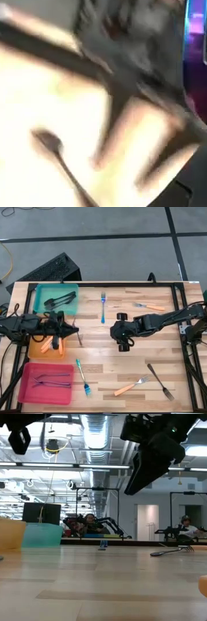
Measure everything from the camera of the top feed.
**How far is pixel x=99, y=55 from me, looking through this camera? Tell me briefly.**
I'd estimate 11.4 in.

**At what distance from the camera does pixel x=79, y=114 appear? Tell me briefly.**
Approximately 23.8 in.

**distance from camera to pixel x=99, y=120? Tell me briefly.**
23.8 in.

